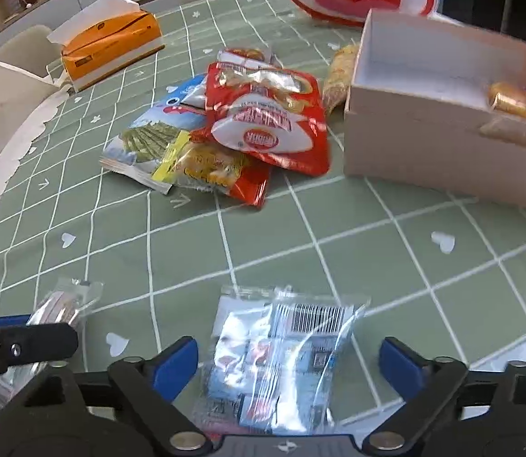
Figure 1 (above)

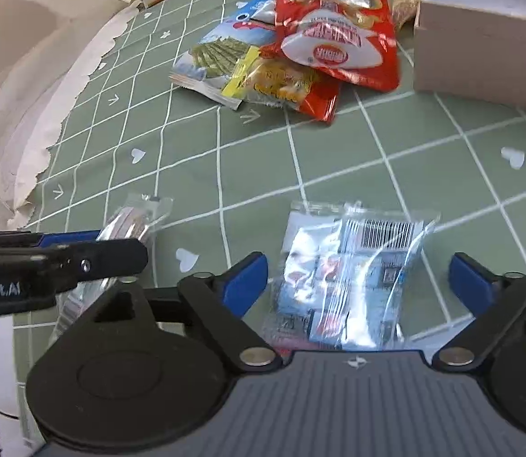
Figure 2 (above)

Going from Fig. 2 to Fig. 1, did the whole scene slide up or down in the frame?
down
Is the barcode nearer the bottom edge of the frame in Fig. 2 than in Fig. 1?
no
